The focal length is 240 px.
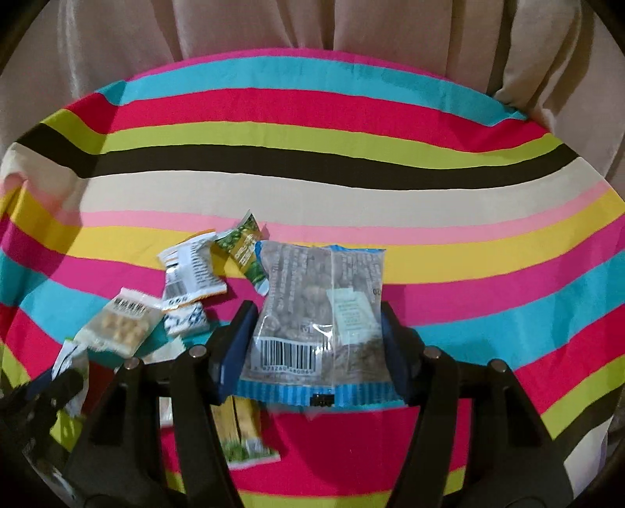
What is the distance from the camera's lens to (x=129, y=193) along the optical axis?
0.244m

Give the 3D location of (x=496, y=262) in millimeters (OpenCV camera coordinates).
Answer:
(209, 16, 218)

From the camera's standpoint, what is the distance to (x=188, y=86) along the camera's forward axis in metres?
0.288

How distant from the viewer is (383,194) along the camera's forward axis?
0.277m

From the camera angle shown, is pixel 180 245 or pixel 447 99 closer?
pixel 180 245

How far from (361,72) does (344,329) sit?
37.2cm

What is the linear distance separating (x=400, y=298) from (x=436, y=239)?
0.090 meters

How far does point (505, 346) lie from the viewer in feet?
0.526

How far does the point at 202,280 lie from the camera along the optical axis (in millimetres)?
181

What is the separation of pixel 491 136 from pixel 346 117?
0.880 feet

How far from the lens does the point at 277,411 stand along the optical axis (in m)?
0.134

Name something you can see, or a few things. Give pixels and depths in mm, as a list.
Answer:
- green packet (242, 250): 206 mm

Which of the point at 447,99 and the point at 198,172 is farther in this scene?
the point at 447,99

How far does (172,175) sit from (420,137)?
351mm

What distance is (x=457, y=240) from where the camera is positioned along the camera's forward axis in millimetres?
239

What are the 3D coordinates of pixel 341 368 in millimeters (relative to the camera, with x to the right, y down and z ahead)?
(12, 51, 93)

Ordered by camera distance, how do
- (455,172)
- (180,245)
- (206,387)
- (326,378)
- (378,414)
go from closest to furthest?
(206,387)
(326,378)
(378,414)
(180,245)
(455,172)

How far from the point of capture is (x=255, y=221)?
24.8 centimetres
